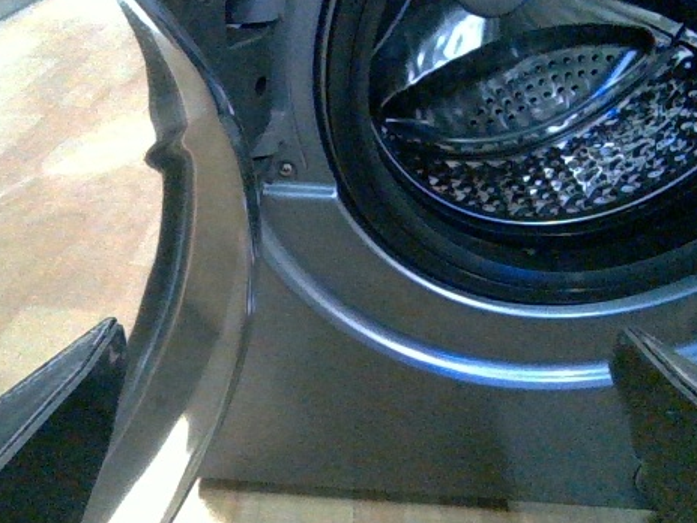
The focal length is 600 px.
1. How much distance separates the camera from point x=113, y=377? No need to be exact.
~9 centimetres
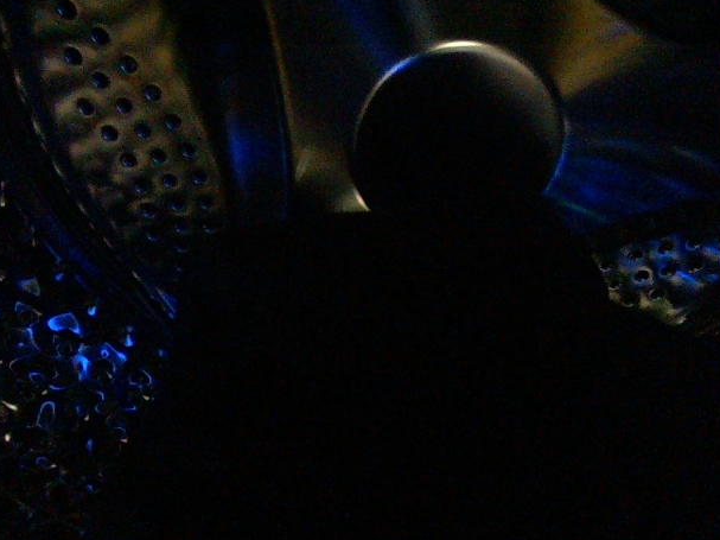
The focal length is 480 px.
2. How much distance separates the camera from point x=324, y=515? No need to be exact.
~6 centimetres
